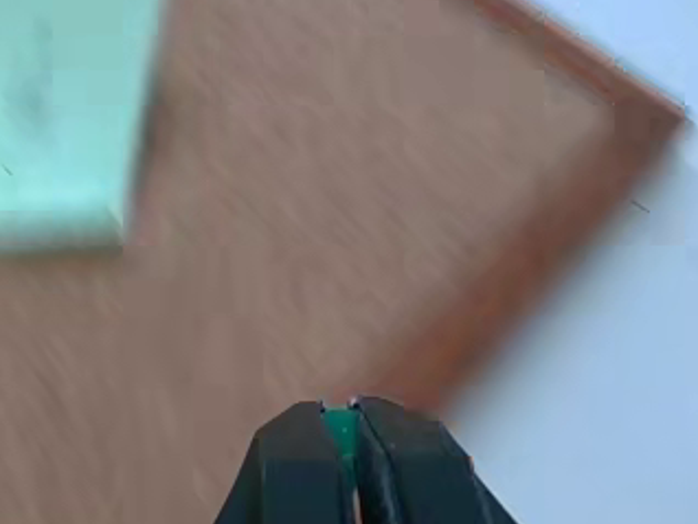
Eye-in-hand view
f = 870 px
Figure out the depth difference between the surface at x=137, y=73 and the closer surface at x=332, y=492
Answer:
11.5 centimeters
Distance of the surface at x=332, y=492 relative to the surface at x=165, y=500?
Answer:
8.6 centimeters
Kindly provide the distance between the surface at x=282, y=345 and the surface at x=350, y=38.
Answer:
11.0 centimeters
